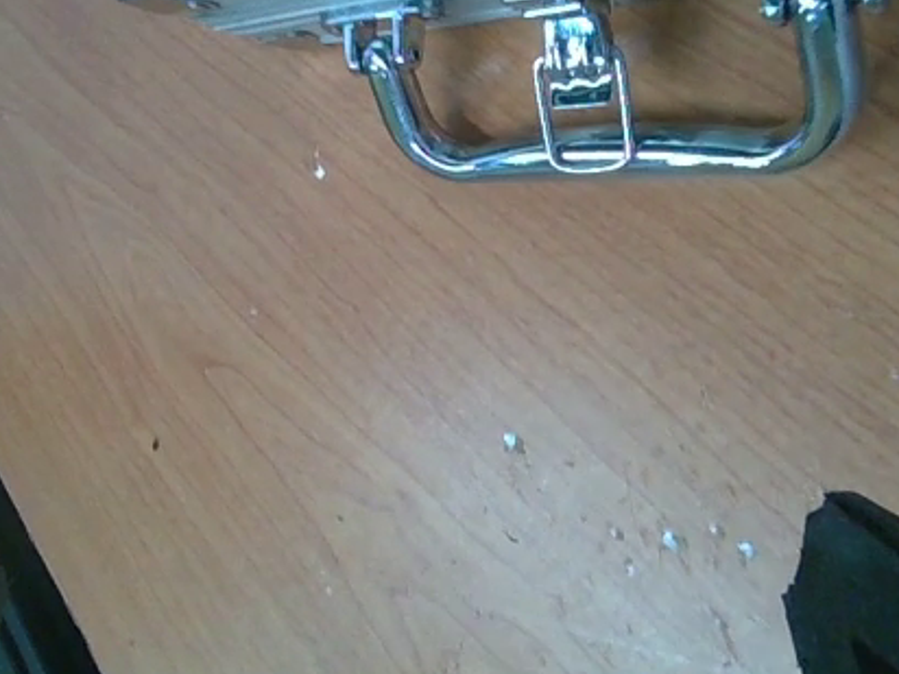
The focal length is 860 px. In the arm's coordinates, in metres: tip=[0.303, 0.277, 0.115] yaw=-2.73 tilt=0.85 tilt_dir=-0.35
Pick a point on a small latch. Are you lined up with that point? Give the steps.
Small latch: at (574, 73)
Going straight down, the gripper lands at: (713, 438)
Error right in the image ≈ -0.017 m
Error up in the image ≈ 0.074 m
Image right, in the arm's axes = (cos(yaw), sin(yaw)) = (cos(-2.73), sin(-2.73)) = (-0.916, -0.400)
Image up, in the arm's axes = (-sin(yaw), cos(yaw)) = (0.400, -0.916)
Move = error right * image right + error up * image up = -0.017 * (-0.916, -0.400) + 0.074 * (0.400, -0.916) = (0.045, -0.061) m
Target = tip + move = (0.303, 0.277) + (0.045, -0.061) = (0.348, 0.216) m
Length of the move = sqrt(0.045^2 + (-0.061)^2) = 0.076 m
Lined up (within 0.02 m)? 0.076 >= 0.02, so no
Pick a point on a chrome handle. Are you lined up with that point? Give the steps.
Chrome handle: at (618, 149)
Going straight down, the gripper lands at: (713, 438)
Error right in the image ≈ -0.012 m
Error up in the image ≈ 0.059 m
Image right, in the arm's axes = (cos(yaw), sin(yaw)) = (cos(-2.73), sin(-2.73)) = (-0.916, -0.400)
Image up, in the arm's axes = (-sin(yaw), cos(yaw)) = (0.400, -0.916)
Move = error right * image right + error up * image up = -0.012 * (-0.916, -0.400) + 0.059 * (0.400, -0.916) = (0.035, -0.049) m
Target = tip + move = (0.303, 0.277) + (0.035, -0.049) = (0.338, 0.228) m
Length of the move = sqrt(0.035^2 + (-0.049)^2) = 0.060 m
Lined up (within 0.02 m)? 0.060 >= 0.02, so no
